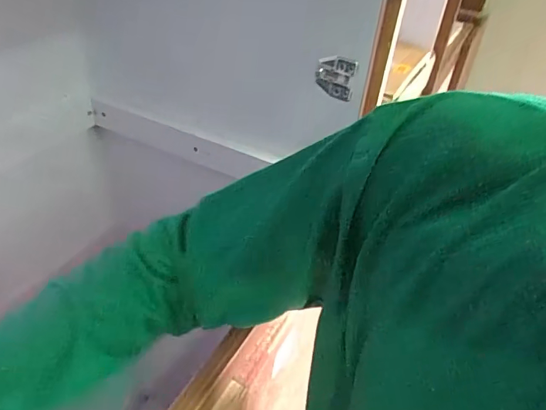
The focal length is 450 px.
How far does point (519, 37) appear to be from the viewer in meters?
1.115

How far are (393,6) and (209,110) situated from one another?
29.8 cm

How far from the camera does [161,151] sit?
747 millimetres

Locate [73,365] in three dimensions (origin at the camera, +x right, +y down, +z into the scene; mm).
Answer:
(-168, 135, 376)

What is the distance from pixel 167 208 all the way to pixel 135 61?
0.284 meters

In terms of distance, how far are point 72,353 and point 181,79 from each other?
400mm

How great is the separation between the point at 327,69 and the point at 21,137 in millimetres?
460

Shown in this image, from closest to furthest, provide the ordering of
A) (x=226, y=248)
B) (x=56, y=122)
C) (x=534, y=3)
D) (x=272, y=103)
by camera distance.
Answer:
1. (x=226, y=248)
2. (x=272, y=103)
3. (x=56, y=122)
4. (x=534, y=3)

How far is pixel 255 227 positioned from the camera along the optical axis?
34.4cm

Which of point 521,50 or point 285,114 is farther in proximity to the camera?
point 521,50

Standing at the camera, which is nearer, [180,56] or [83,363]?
[83,363]

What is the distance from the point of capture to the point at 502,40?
3.632 ft

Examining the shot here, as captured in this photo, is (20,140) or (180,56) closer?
(180,56)

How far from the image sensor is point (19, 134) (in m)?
0.663

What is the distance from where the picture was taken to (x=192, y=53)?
1.882 ft

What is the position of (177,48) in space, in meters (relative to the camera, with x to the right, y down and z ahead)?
(-0.124, -0.203, 0.580)

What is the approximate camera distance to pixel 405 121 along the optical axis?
245 millimetres

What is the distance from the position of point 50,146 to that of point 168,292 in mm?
430

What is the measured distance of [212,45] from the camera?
55.1 cm

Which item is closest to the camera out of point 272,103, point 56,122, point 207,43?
point 207,43

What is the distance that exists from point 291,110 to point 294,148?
0.085m

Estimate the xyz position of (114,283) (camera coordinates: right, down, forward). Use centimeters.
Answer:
(-13.4, 6.6, 37.8)

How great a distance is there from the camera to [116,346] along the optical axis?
39.2 cm
